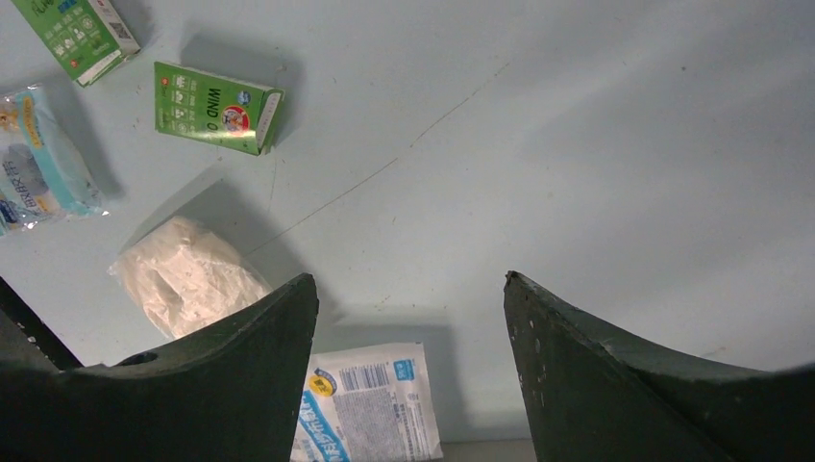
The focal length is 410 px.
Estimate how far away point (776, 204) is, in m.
0.210
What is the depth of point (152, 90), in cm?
22.4
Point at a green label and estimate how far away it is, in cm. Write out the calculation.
Position in the image: (216, 110)
Opposite edges: (155, 95), (272, 123)
Apparent size = √((272 − 155)² + (123 − 95)²) = 120 px
Actual size ≈ 6.0 cm
Distance = focal length × actual size / apparent size = 410 × 6.0 / 120 = 20.5 cm
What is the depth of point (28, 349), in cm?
29.9
